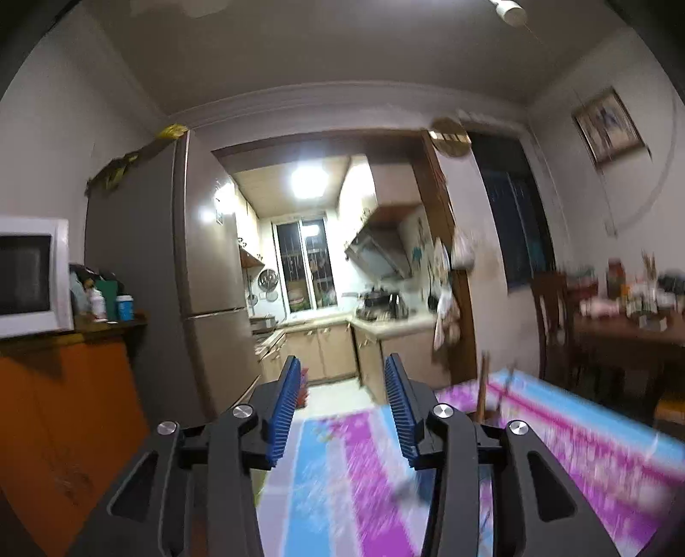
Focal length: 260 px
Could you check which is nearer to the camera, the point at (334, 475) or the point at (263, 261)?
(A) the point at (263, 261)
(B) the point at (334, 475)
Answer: B
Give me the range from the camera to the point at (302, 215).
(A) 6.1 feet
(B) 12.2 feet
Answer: B
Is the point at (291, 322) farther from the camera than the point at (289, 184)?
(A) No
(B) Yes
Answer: B
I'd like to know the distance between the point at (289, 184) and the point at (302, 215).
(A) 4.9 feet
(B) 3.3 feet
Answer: B
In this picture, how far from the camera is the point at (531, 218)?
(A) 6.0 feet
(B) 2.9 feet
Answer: A
